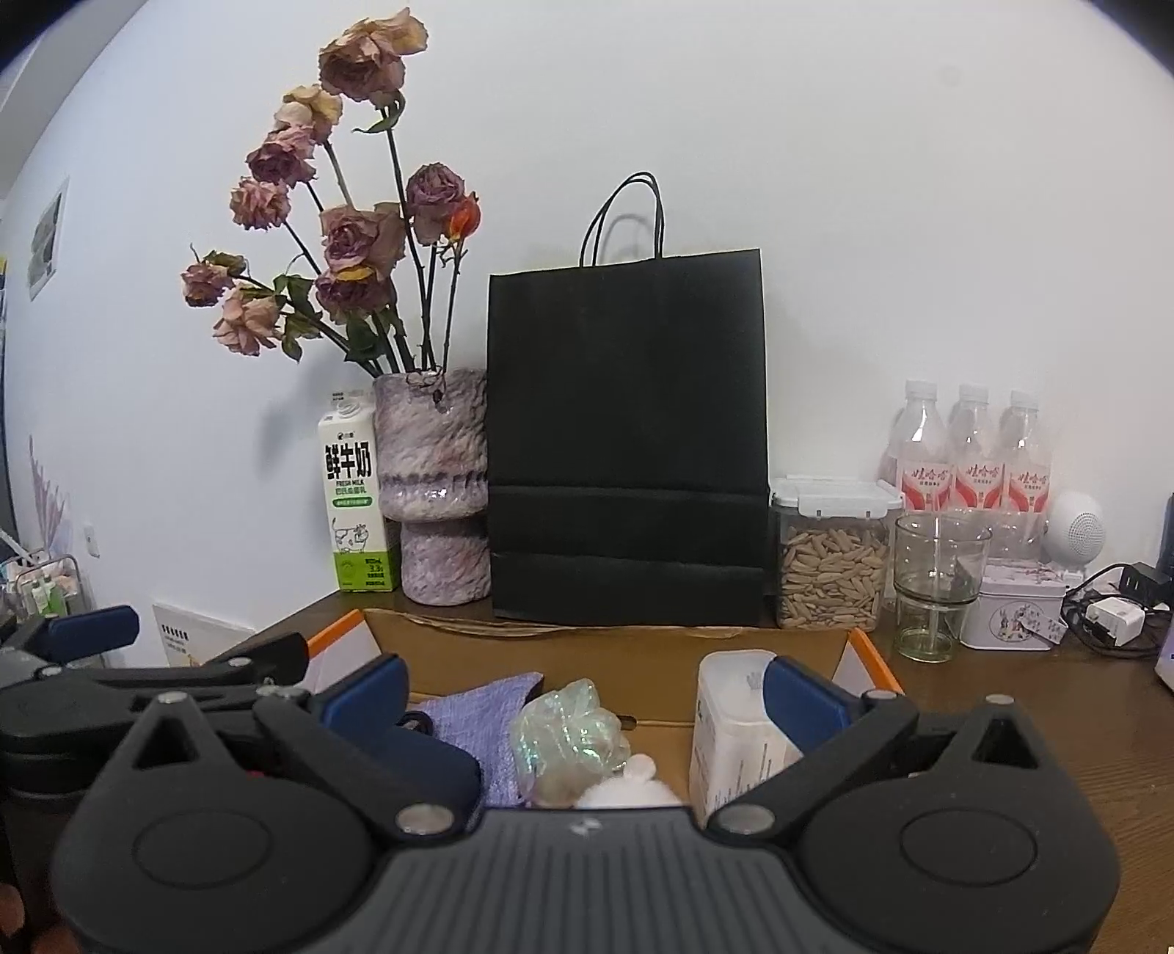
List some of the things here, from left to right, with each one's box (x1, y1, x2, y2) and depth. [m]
- dried rose: [181, 262, 233, 307]; 0.458 m
- dried rose: [213, 285, 280, 357]; 0.422 m
- dried rose: [230, 178, 291, 230]; 0.407 m
- dried rose: [247, 125, 316, 185]; 0.328 m
- dried rose: [274, 84, 343, 144]; 0.354 m
- dried rose: [316, 266, 395, 324]; 0.408 m
- milk carton: [318, 393, 398, 591]; 0.594 m
- dried rose: [321, 203, 406, 277]; 0.377 m
- cardboard box: [365, 609, 846, 801]; 0.329 m
- marbled vase: [374, 369, 489, 606]; 0.505 m
- dried rose: [405, 163, 465, 245]; 0.382 m
- purple cloth: [414, 672, 542, 807]; 0.320 m
- dried rose: [445, 192, 481, 244]; 0.348 m
- black paper bag: [486, 173, 772, 625]; 0.458 m
- clear plastic food container: [771, 476, 902, 631]; 0.424 m
- plastic bottle: [880, 381, 953, 510]; 0.435 m
- clear drinking glass: [893, 511, 991, 662]; 0.399 m
- white plastic bottle: [949, 385, 1005, 521]; 0.422 m
- white plastic bottle: [992, 391, 1052, 559]; 0.408 m

